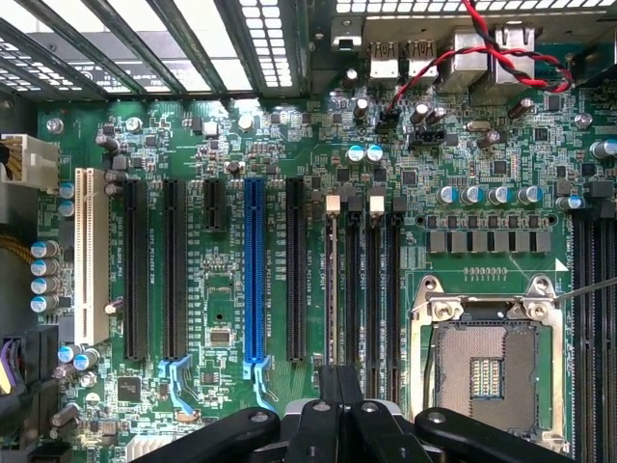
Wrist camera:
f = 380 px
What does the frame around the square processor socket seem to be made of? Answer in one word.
metal
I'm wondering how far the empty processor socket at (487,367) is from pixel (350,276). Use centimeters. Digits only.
8.3
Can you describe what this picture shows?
A black gripper reaches in over a green computer motherboard with several long slots, many small components, an empty processor socket and a twisted red and black wire.
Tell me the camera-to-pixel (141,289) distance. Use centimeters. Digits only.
19.2
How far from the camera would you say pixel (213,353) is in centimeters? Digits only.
19.4
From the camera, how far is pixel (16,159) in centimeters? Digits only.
17.2
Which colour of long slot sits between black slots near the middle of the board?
the blue one
